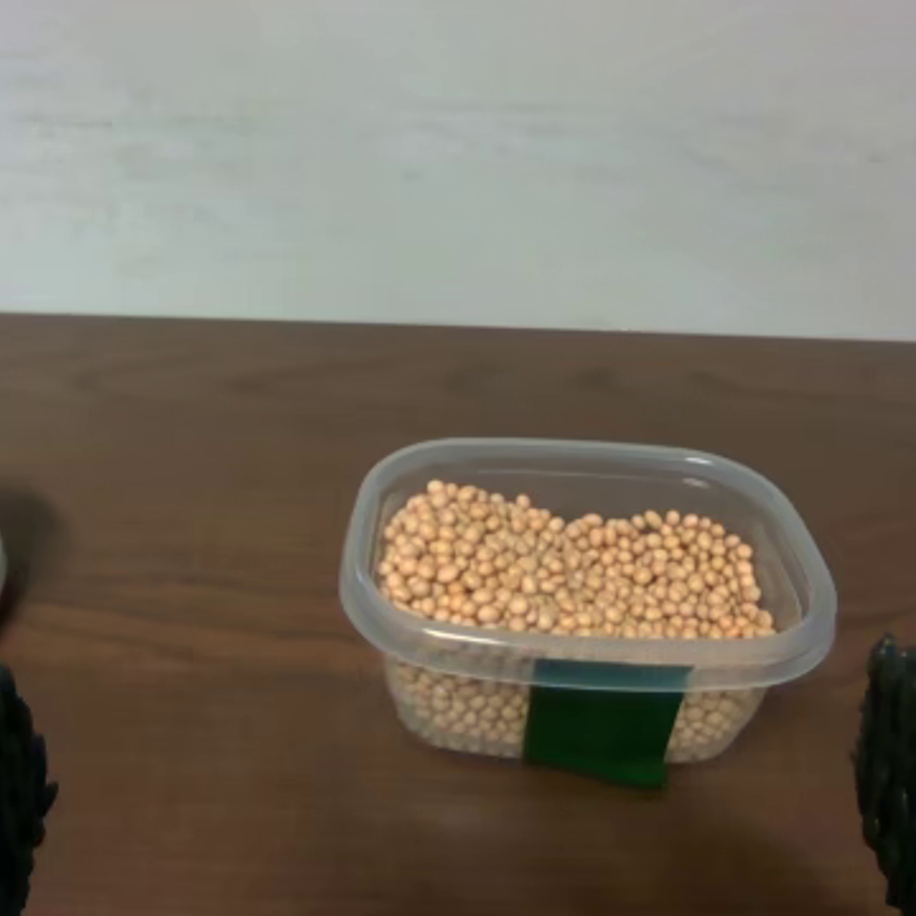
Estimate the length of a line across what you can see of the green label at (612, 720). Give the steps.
Real span ≈ 4.6 cm
Endpoints: (530, 710), (669, 727)
Span in pixels = √((669 − 530)² + (727 − 710)²) = 140 px
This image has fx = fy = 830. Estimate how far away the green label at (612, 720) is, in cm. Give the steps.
Depth = focal length × real span ÷ span in pixels = 830 × 4.6 ÷ 140 = 27.3 cm
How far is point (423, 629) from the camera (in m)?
0.247
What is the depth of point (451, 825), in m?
0.274
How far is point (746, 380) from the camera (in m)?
0.561
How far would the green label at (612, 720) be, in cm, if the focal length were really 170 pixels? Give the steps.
Depth = focal length × real span ÷ span in pixels = 170 × 4.6 ÷ 140 = 5.6 cm
